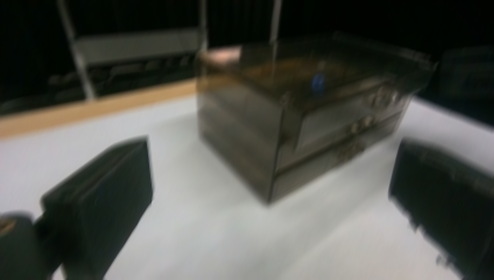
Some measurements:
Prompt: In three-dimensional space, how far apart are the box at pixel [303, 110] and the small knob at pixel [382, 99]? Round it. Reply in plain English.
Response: Roughly 0.10 m.

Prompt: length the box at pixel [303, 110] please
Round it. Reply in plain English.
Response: Looks like 0.26 m.

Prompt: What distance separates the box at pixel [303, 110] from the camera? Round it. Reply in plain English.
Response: That's 0.18 m.

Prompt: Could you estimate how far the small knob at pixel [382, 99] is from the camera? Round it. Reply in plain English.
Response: Depth: 0.23 m.

